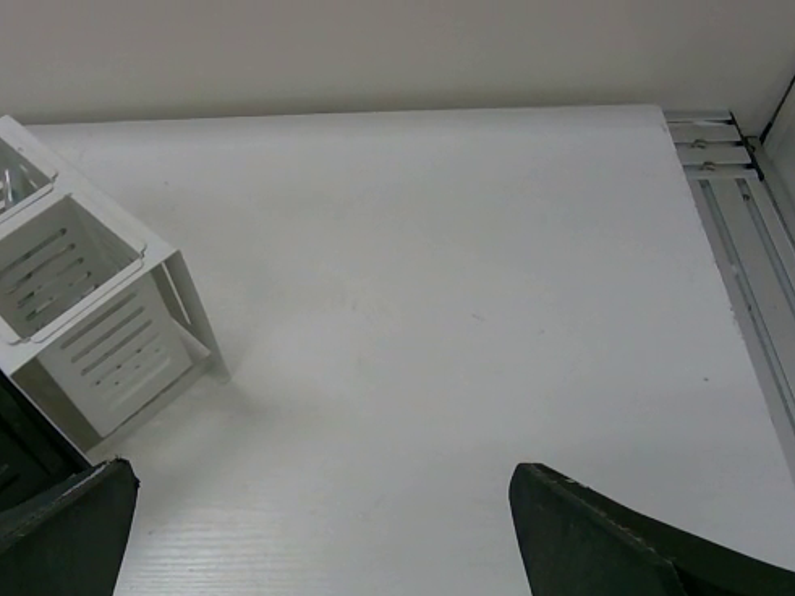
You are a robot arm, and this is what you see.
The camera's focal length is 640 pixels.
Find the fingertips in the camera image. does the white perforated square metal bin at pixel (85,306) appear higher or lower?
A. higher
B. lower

A

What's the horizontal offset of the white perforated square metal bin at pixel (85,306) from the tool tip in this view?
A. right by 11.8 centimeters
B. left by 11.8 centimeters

B

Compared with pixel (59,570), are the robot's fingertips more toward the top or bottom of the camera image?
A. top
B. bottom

A

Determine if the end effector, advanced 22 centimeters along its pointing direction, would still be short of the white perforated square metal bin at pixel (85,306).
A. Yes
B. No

B

